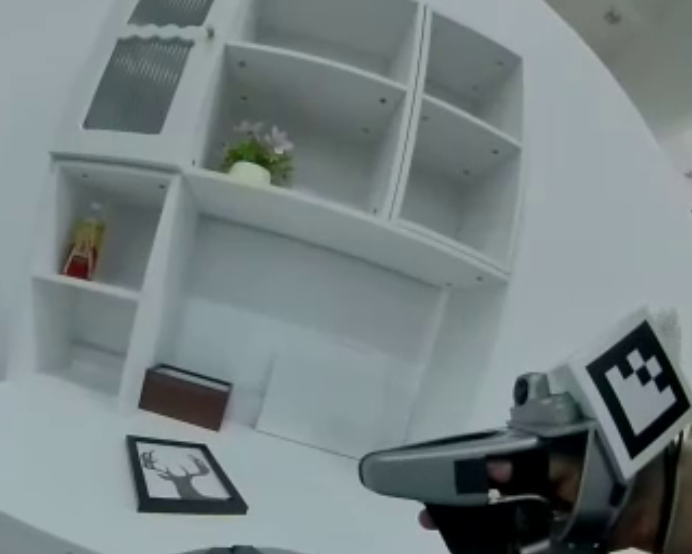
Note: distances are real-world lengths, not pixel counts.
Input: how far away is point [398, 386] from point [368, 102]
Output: about 703 millimeters
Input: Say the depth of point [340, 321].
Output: about 878 millimeters
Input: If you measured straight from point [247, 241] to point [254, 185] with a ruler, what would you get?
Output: about 254 millimeters
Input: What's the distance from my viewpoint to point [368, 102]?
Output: about 803 millimeters
